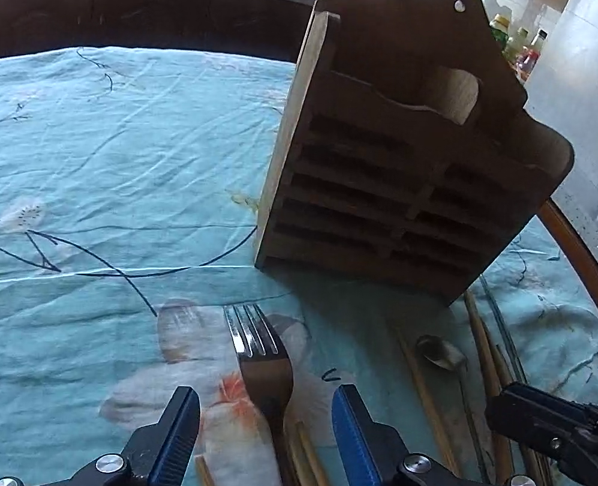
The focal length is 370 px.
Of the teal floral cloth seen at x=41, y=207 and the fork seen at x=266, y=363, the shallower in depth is the fork.
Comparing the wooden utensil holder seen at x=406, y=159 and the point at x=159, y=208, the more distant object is the point at x=159, y=208.
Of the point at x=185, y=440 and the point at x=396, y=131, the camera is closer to the point at x=185, y=440.
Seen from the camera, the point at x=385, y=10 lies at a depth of 16 cm.
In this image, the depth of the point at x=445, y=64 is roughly 18 cm.
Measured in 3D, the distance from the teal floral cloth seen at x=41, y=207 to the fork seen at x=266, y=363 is 17 cm.
